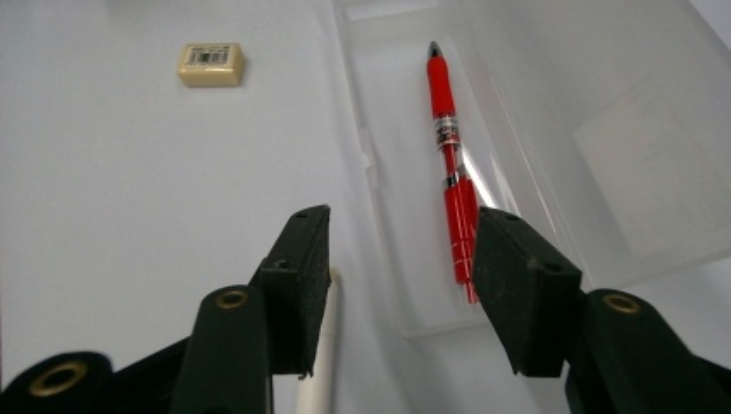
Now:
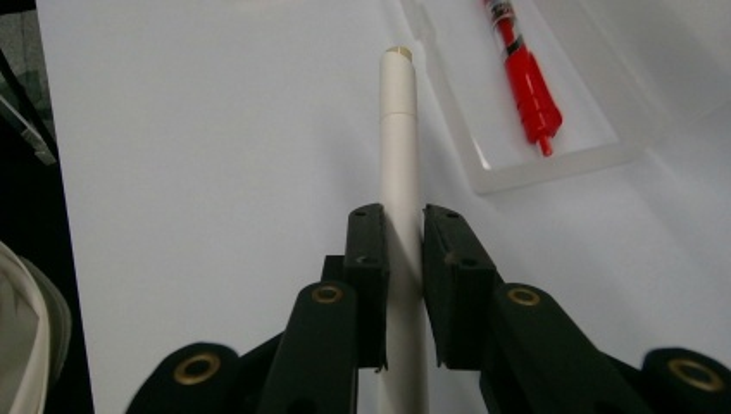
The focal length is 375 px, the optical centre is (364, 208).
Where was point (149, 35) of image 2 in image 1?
[106, 132]
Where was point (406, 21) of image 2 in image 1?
[356, 134]
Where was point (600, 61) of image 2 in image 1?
[537, 193]
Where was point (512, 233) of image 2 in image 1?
[432, 383]
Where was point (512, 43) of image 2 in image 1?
[452, 176]
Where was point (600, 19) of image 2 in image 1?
[542, 145]
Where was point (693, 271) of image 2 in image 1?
out of view
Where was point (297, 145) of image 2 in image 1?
[238, 271]
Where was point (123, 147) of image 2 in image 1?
[71, 261]
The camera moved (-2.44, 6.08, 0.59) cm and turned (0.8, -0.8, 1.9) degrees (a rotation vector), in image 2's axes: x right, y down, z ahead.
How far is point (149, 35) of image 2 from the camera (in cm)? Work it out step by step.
In image 1: (106, 132)
Lens distortion: small
Without the rotation = (106, 132) rotated by (-0.8, 0.8, -1.9) degrees = (112, 147)
Parallax in y = 147 - 35 = 112 px
Pixels from centre = 147 - 208 = -61 px
Depth = (focal length × move down - pixels from centre × move ahead) / parallax = (375 × 6.08 - (-61) × 0.59) / 112 = (2280 - (-35.99)) / 112 = 2315.99 / 112 = 20.7 cm
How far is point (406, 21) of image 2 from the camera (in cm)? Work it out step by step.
In image 1: (356, 134)
Lens distortion: small
Without the rotation = (356, 134) rotated by (-0.8, 0.8, -1.9) degrees = (359, 140)
Parallax in y = 140 - 21 = 119 px
Pixels from centre = 140 - 208 = -68 px
Depth = (focal length × move down - pixels from centre × move ahead) / parallax = (375 × 6.08 - (-68) × 0.59) / 119 = (2280 - (-40.12)) / 119 = 2320.12 / 119 = 19.5 cm
